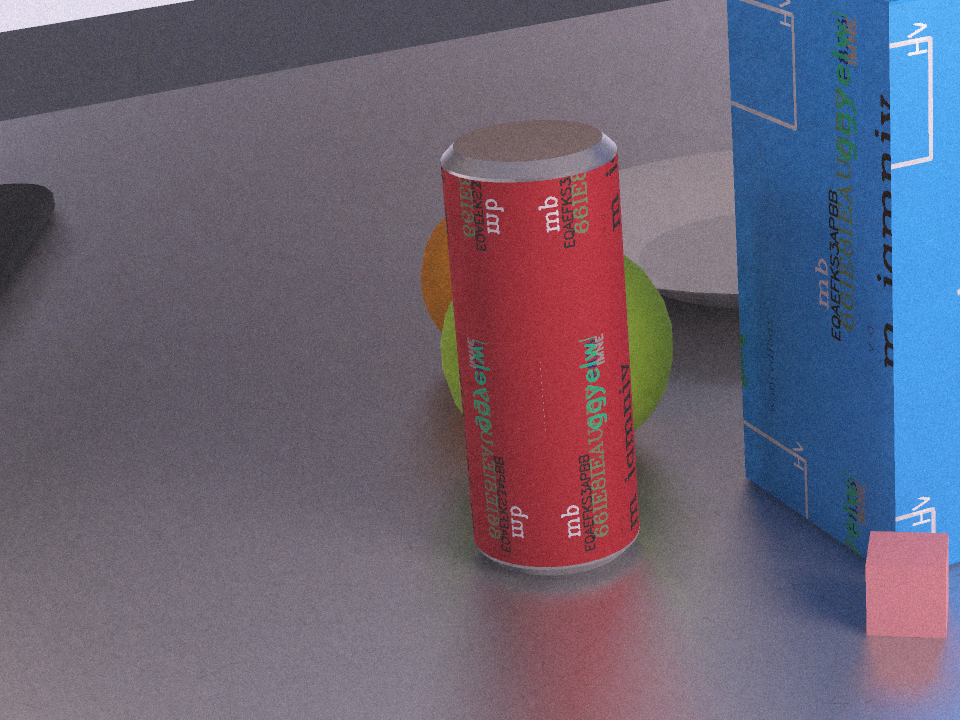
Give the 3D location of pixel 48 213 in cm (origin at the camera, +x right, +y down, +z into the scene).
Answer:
(-21.1, -7.2, 109.5)

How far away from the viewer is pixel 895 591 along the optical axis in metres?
0.638

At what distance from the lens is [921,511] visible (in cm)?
66.9

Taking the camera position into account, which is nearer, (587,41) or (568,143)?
(568,143)

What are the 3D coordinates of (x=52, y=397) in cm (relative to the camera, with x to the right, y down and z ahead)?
(-16.7, 1.5, 87.3)

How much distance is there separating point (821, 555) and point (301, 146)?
1.840 ft

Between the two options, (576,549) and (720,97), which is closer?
(576,549)

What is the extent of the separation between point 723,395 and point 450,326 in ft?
0.389

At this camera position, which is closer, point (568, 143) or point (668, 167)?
point (568, 143)

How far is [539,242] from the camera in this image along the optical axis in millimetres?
653

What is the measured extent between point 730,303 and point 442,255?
128 mm

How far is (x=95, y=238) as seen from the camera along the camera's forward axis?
1.064 metres

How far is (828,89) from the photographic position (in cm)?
64.9

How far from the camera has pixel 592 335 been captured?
668 mm

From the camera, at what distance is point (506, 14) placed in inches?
193.82

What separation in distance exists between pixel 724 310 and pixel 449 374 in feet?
0.587

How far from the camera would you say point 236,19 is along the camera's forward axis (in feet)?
16.724
